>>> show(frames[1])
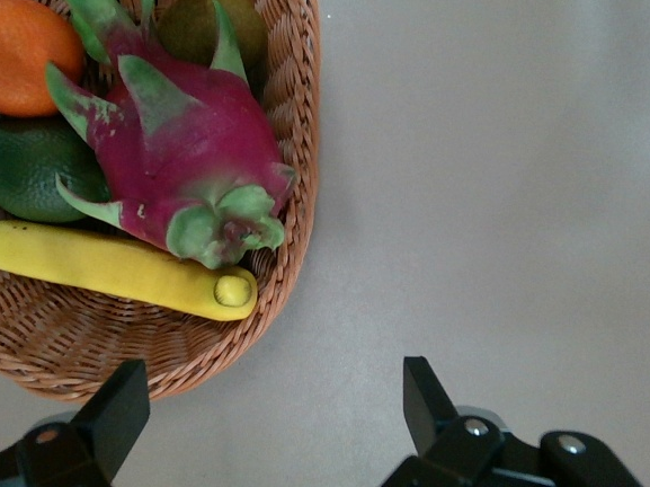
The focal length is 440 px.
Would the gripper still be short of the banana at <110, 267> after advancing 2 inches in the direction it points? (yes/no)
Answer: Yes
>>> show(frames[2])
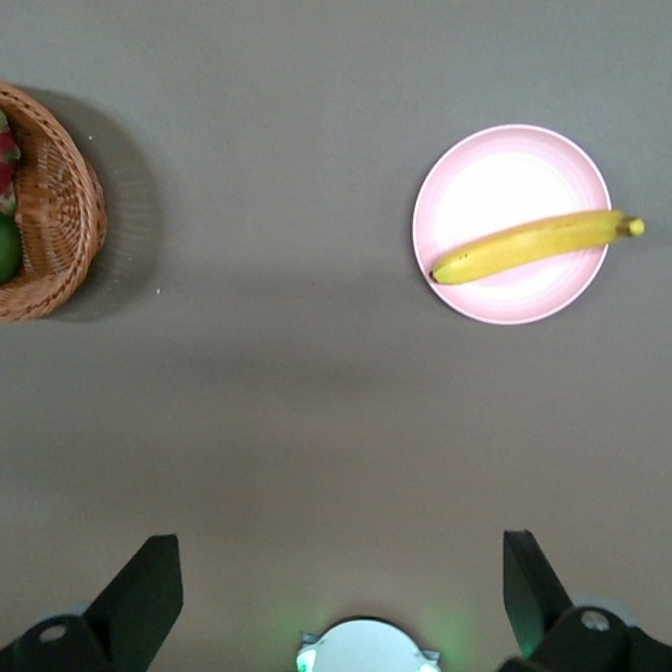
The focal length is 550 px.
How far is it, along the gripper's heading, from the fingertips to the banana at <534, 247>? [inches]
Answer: 14.6
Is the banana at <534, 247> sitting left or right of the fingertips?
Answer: right
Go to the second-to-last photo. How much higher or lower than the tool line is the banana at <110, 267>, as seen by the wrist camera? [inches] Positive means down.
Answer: -0.7
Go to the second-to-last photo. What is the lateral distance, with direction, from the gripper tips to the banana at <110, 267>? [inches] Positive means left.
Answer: 4.2
